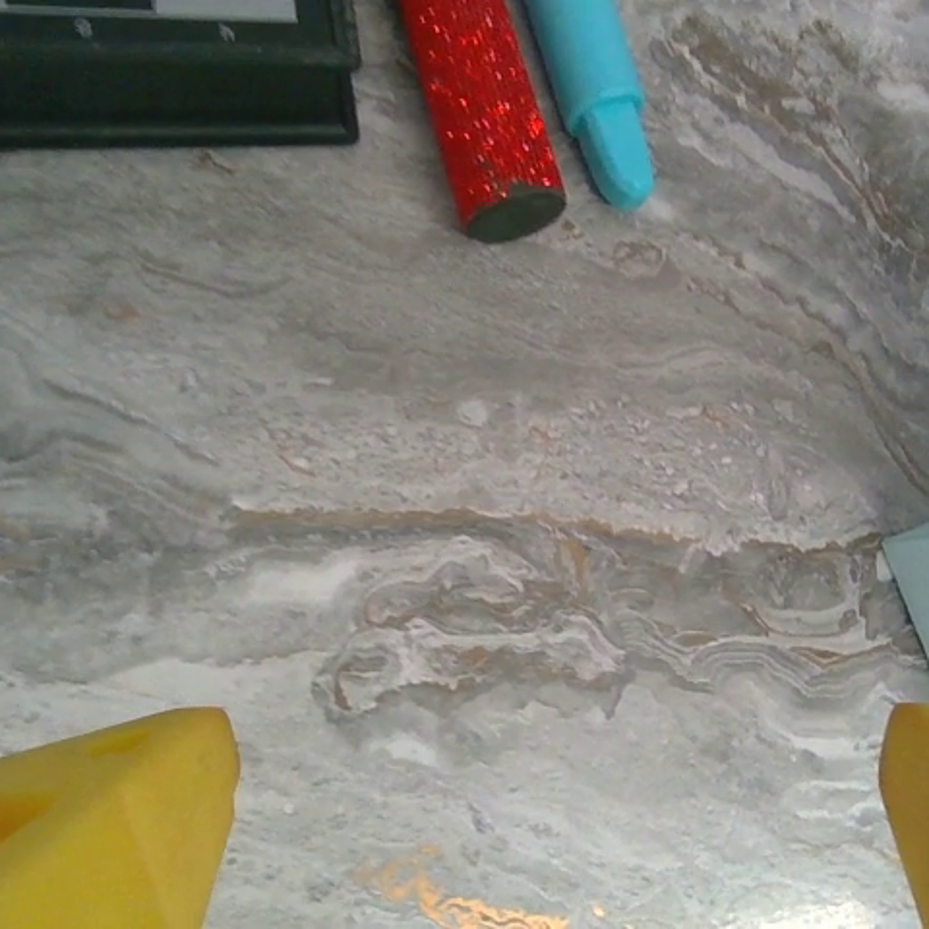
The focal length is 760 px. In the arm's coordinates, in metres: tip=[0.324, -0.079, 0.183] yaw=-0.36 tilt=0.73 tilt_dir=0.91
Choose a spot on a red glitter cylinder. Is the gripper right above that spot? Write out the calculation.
Red glitter cylinder: at (488, 107)
Spot straight below the gripper: (428, 693)
Error right in the image ≈ 0.010 m
Error up in the image ≈ 0.193 m
Image right, in the arm's axes = (cos(yaw), sin(yaw)) = (cos(-0.36), sin(-0.36)) = (0.936, -0.352)
Image up, in the arm's axes = (-sin(yaw), cos(yaw)) = (0.352, 0.936)
Move = error right × image right + error up × image up = 0.010 × (0.936, -0.352) + 0.193 × (0.352, 0.936) = (0.077, 0.177) m
Target = tip + move = (0.324, -0.079) + (0.077, 0.177) = (0.401, 0.098) m
Distance to move = √(0.077² + 0.177²) = 0.193 m
Lined up (within 0.02 m)? 0.193 ≥ 0.02, so no
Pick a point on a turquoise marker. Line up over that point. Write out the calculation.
Turquoise marker: at (585, 88)
Spot straight below the gripper: (428, 693)
Error right in the image ≈ 0.047 m
Error up in the image ≈ 0.216 m
Image right, in the arm's axes = (cos(yaw), sin(yaw)) = (cos(-0.36), sin(-0.36)) = (0.936, -0.352)
Image up, in the arm's axes = (-sin(yaw), cos(yaw)) = (0.352, 0.936)
Move = error right × image right + error up × image up = 0.047 × (0.936, -0.352) + 0.216 × (0.352, 0.936) = (0.120, 0.186) m
Target = tip + move = (0.324, -0.079) + (0.120, 0.186) = (0.444, 0.107) m
Distance to move = √(0.120² + 0.186²) = 0.221 m
Lined up before moving (within 0.02 m)? 0.221 ≥ 0.02, so no
